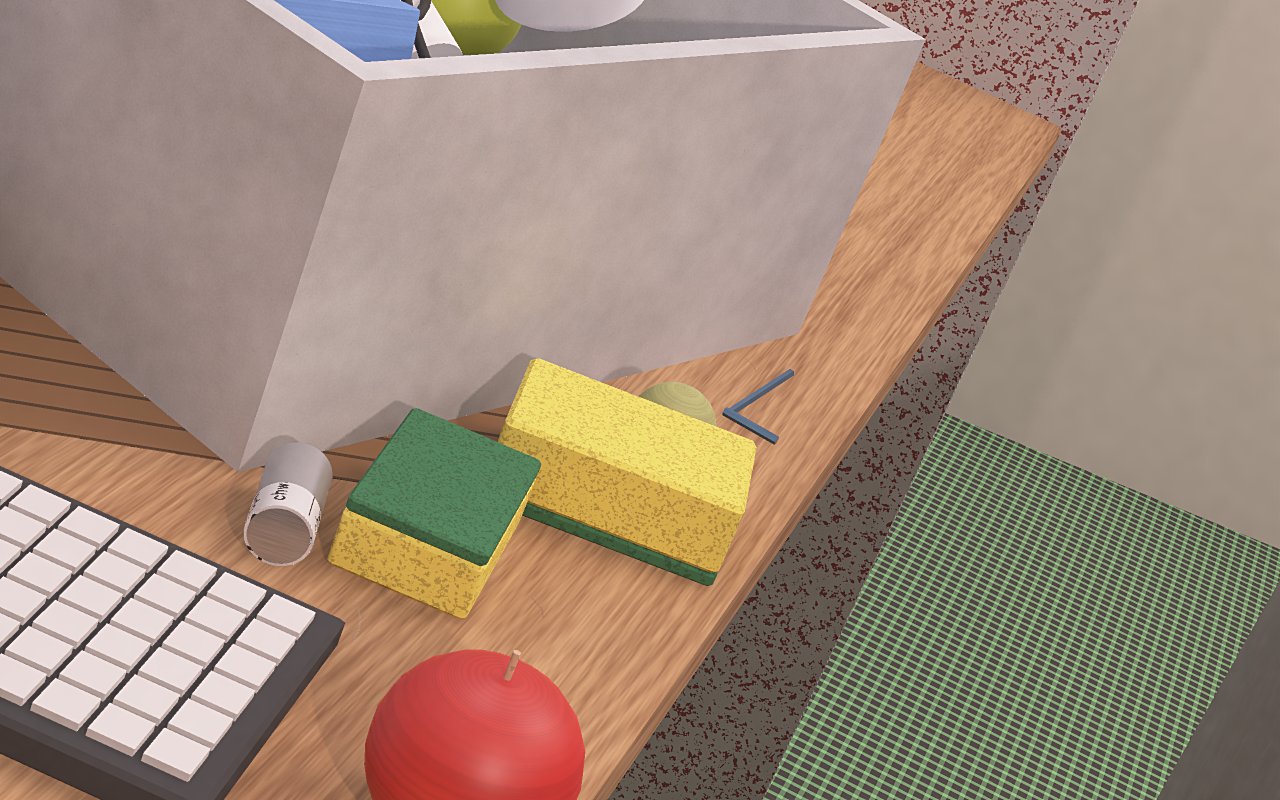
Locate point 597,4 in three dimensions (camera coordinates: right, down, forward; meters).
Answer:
(-0.020, -0.190, 1.140)

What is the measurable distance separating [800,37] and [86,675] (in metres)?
0.49

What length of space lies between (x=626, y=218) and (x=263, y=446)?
207 millimetres

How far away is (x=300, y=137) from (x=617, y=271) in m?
0.22

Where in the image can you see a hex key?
(751, 399)

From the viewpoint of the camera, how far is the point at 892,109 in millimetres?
1180

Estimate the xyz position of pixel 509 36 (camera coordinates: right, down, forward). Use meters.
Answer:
(-0.066, -0.185, 1.206)

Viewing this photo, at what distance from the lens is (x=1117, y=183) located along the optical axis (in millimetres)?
3470

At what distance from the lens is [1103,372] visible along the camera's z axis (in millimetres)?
3589

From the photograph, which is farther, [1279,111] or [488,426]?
[1279,111]

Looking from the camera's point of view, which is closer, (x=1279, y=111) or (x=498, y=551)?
(x=498, y=551)

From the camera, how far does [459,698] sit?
73.5 centimetres

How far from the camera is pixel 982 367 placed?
11.870 feet

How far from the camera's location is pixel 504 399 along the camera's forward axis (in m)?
1.05

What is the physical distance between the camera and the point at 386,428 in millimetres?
988

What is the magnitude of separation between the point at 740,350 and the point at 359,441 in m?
0.28

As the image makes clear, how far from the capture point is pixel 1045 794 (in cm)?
278.8

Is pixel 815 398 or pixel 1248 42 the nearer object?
pixel 815 398
